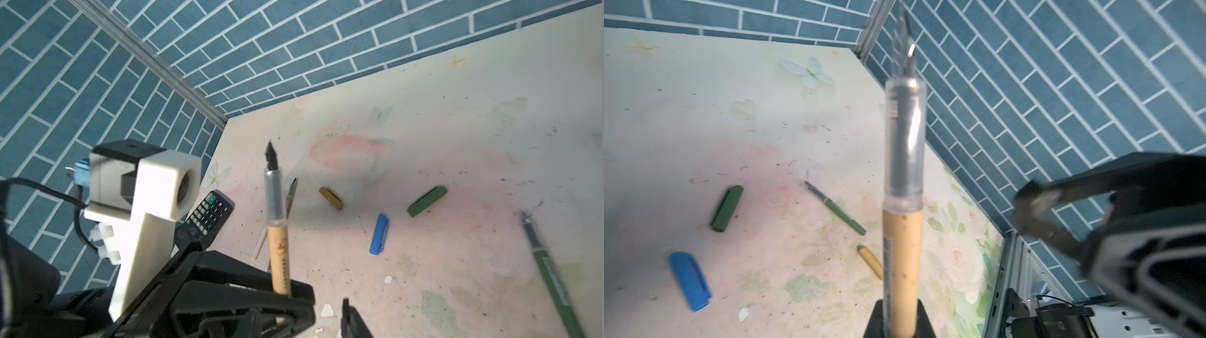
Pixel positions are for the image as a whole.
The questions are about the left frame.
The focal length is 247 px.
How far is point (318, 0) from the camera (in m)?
0.456
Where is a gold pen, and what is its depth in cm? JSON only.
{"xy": [279, 253], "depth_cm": 13.4}
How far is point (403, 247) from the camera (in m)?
0.350
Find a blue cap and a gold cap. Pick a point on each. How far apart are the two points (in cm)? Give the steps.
Blue cap: pixel (379, 234), depth ≈ 36.6 cm
Gold cap: pixel (331, 198), depth ≈ 44.1 cm
Offset in the image plane ≈ 7.5 cm
Depth offset = 44.1 - 36.6 = 7.5 cm
Straight-line distance = √(offset in the image plane² + depth offset²) = √(7.5² + 7.5²) = 10.6 cm
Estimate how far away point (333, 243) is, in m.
0.411
